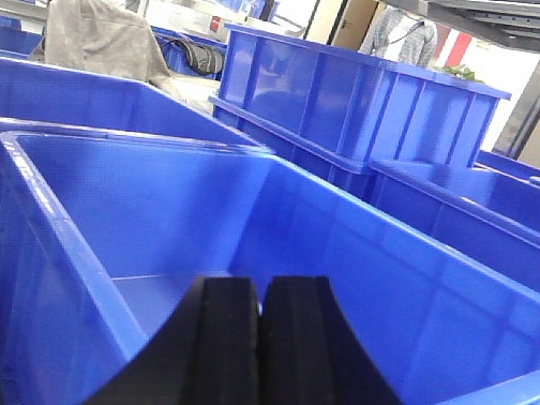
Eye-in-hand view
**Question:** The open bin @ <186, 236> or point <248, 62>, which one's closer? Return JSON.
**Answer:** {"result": "open bin @ <186, 236>"}

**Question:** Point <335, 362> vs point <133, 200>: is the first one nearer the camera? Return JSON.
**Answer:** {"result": true}

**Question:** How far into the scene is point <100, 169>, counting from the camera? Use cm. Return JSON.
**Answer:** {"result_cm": 55}

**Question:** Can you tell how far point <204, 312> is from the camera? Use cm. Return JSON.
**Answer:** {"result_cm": 10}

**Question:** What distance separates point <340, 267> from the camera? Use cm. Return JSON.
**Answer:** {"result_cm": 58}

